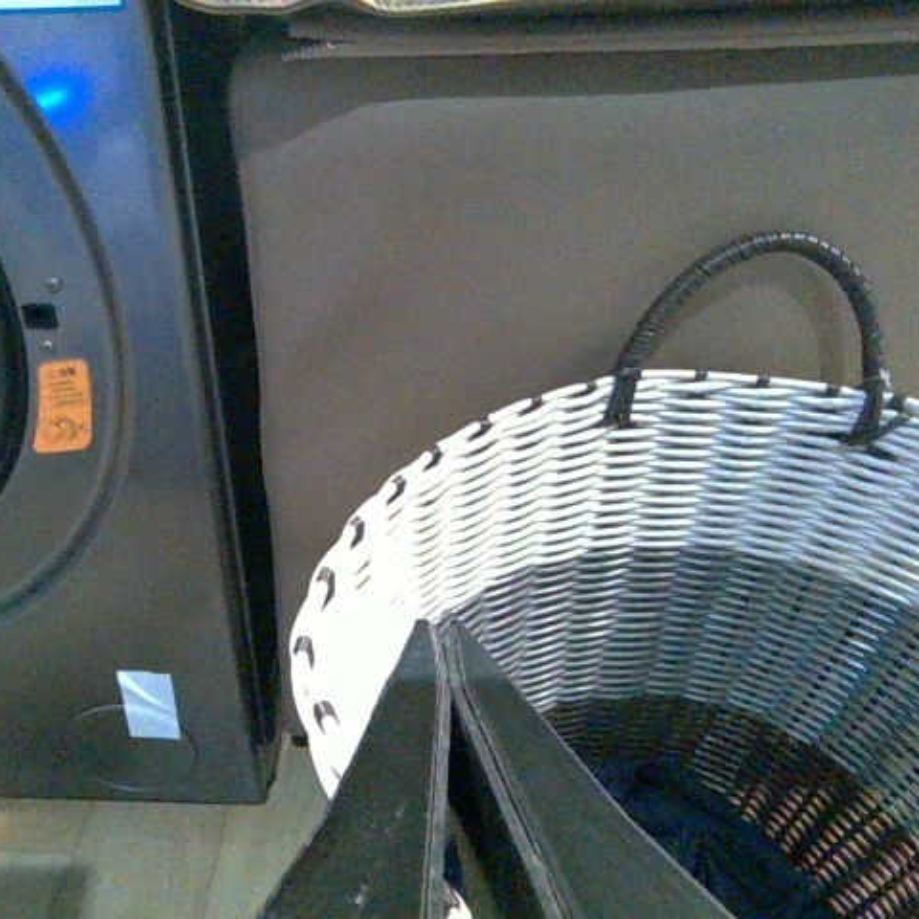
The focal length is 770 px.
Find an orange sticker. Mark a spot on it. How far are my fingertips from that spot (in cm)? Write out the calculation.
Where the fingertips would meet: pixel (418, 640), depth ≈ 10.0 cm
Orange sticker: pixel (66, 401), depth ≈ 45.2 cm
Forward = object depth - fingertip depth = 45.2 - 10.0 = 35.2 cm
Right of the fingertips ≈ -18.2 cm
Down from the fingertips ≈ -6.3 cm
Total distance = √(forward² + right² + down²) = √(35.2² + (-18.2)² + (-6.3)²) = 40.1 cm
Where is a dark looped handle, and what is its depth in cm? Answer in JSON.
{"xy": [799, 244], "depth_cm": 37.7}
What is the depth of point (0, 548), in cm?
51.4
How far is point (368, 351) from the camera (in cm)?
44.3
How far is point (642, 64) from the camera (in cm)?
35.7
